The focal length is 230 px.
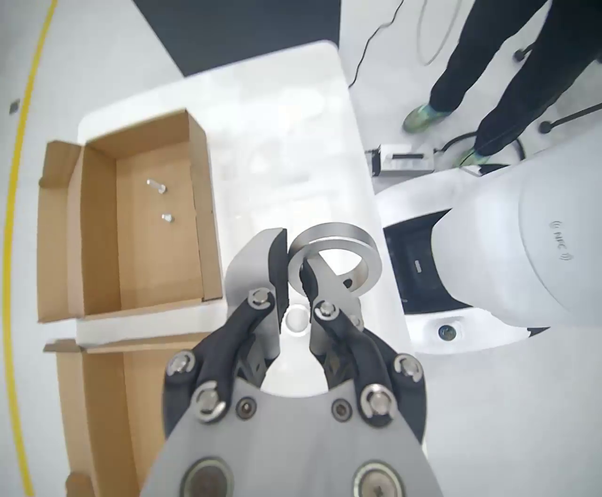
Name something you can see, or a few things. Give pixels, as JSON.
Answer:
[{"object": "grey metal ring", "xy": [333, 257]}]

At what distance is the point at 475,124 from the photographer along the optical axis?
1.097 metres

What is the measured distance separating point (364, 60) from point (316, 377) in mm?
1606

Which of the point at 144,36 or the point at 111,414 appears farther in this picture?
the point at 144,36

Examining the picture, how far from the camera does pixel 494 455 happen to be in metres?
0.889

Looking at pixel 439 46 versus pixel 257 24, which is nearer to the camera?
pixel 257 24

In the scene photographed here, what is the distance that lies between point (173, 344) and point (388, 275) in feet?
1.098

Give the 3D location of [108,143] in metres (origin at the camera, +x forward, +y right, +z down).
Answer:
(0.397, -0.345, -0.202)

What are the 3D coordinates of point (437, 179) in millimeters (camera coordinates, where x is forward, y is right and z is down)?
(743, 485, -244)

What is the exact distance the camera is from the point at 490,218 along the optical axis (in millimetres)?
252

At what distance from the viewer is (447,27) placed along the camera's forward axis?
3.978 feet

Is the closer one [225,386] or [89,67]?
[225,386]

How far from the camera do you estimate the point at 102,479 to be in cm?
31.7

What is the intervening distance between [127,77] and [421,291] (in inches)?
85.23

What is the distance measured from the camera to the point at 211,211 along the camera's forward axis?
398 millimetres

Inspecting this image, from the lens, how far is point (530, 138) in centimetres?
104.9

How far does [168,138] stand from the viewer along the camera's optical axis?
41.2cm

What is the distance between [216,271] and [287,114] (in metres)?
0.315
